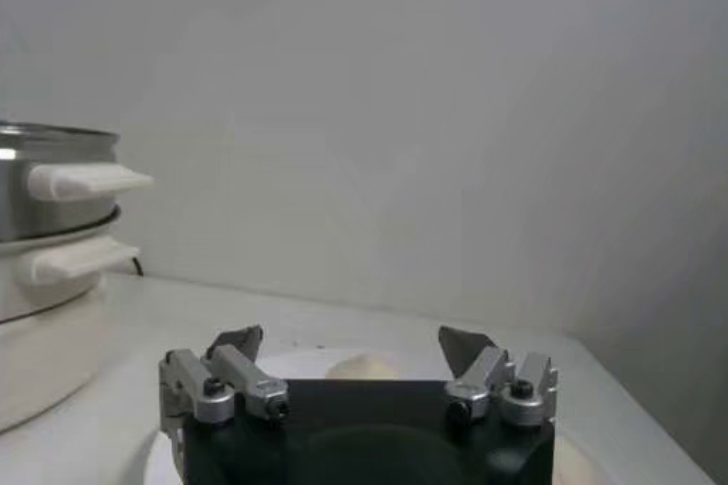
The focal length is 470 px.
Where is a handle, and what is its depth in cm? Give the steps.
Position in the image: (61, 183)
Opposite edges: (27, 182), (152, 182)
Apparent size = 152 - 27 = 125 px
Real size ≈ 8.9 cm
Distance = focal length × real size / apparent size = 470 × 8.9 / 125 = 33.5 cm
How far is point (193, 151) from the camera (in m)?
0.675
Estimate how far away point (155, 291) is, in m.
0.659
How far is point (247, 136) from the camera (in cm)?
65.8
